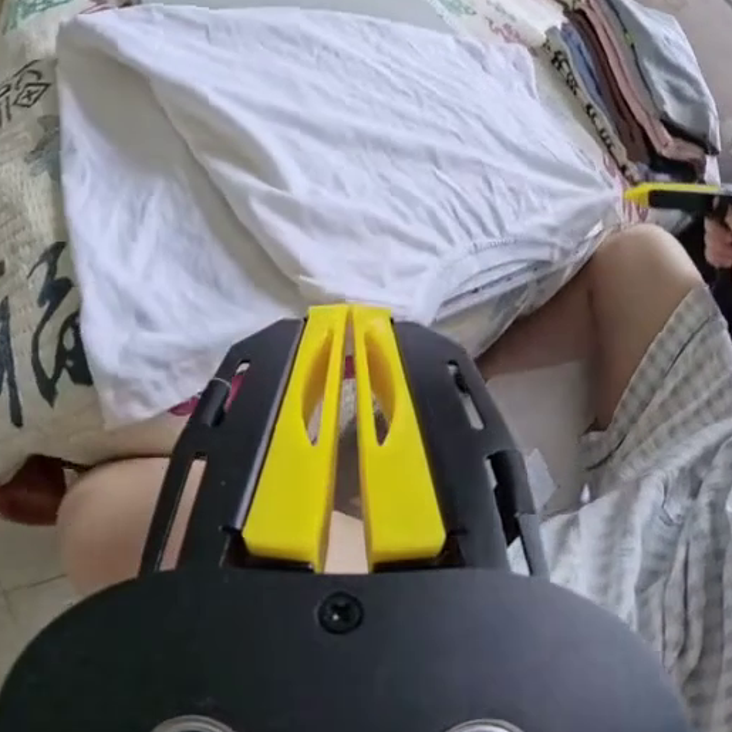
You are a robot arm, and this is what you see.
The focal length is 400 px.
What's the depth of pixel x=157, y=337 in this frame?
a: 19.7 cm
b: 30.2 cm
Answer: a: 19.7 cm
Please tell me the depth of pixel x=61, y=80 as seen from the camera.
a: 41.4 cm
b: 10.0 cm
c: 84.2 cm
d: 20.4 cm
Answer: d: 20.4 cm
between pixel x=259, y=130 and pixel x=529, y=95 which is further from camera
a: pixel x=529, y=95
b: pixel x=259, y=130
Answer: a: pixel x=529, y=95
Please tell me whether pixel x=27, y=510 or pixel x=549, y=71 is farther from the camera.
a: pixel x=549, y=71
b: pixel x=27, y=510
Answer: a: pixel x=549, y=71
